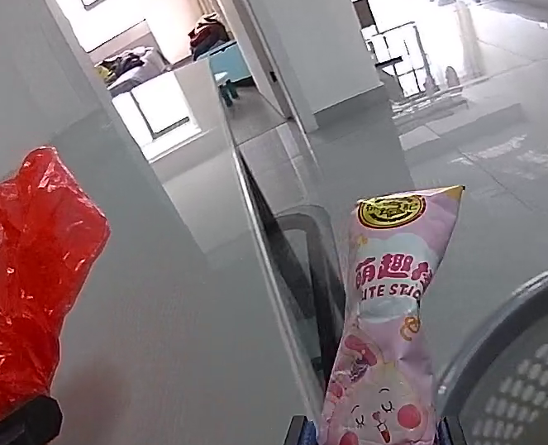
Question: Say the depth of the surface at <407, 6>. Give it in cm. Format: JSON
Answer: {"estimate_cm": 406.7}

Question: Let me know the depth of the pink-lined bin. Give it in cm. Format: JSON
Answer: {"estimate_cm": null}

Question: How far back from the lens is the surface at <390, 17>? Give it in cm. Format: JSON
Answer: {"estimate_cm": 387.1}

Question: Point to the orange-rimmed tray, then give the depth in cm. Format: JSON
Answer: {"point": null, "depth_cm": null}

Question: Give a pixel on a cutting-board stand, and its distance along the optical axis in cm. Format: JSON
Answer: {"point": null, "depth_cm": null}

Question: What's the distance from my viewpoint to the pink snack wrapper? Give it in cm. Format: JSON
Answer: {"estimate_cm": 10.7}

